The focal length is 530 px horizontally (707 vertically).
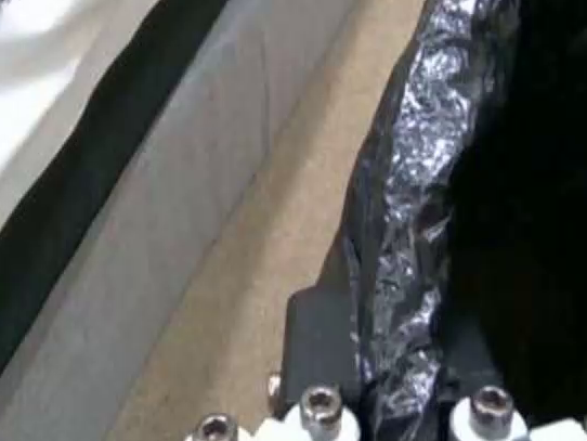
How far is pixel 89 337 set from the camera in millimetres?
456

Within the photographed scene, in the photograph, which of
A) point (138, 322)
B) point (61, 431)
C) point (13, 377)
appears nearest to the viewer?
point (13, 377)

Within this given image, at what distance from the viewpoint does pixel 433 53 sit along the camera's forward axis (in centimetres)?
11.7

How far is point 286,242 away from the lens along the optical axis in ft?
2.024

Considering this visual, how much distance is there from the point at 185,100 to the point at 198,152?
0.174ft

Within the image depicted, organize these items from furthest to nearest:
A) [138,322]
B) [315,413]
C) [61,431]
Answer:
[138,322] → [61,431] → [315,413]

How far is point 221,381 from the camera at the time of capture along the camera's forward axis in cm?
53.2

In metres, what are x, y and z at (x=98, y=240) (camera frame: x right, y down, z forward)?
(-0.157, 0.013, 0.436)

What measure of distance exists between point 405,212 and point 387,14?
770 mm

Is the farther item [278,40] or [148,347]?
[278,40]

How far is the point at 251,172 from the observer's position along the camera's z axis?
666 millimetres

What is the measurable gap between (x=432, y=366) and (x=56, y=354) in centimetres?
39.5

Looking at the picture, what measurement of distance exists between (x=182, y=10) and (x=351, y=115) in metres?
0.300

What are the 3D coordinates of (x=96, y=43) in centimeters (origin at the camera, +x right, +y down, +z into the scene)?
(-12.0, -8.0, 33.9)

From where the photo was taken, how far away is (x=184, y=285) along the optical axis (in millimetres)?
587

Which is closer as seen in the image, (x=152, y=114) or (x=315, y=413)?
(x=315, y=413)

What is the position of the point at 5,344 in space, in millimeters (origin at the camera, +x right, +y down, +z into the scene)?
(-188, 61, 351)

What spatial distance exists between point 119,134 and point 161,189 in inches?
3.47

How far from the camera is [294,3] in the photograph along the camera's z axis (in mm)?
658

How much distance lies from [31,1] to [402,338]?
0.256m

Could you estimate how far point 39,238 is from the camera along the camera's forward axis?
1.174ft

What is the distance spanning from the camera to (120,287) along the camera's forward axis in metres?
0.482

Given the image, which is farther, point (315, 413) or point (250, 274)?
point (250, 274)
